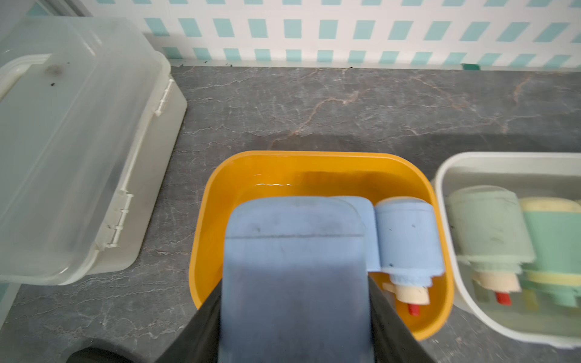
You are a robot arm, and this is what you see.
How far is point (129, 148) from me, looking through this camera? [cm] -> Roughly 23.0cm.
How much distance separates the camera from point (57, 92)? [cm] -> Roughly 18.4cm from the viewpoint.
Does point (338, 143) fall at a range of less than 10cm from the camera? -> nope
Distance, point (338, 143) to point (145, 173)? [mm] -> roughly 262mm
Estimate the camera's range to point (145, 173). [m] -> Looks like 0.250m.
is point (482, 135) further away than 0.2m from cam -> yep
